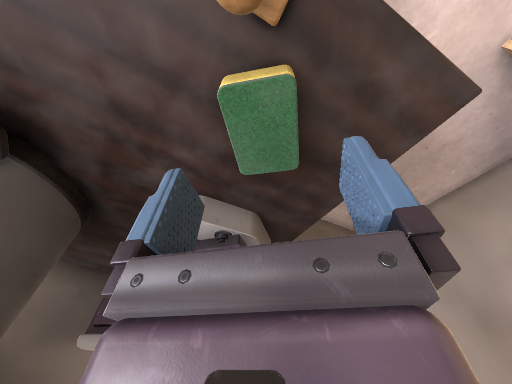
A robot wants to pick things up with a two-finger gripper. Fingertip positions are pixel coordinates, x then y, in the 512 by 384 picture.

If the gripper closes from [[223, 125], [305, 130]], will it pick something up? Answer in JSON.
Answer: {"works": true}

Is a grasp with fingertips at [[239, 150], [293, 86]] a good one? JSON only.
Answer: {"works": false, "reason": "too_narrow"}

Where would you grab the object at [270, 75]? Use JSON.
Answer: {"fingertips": [[222, 128], [306, 115]]}

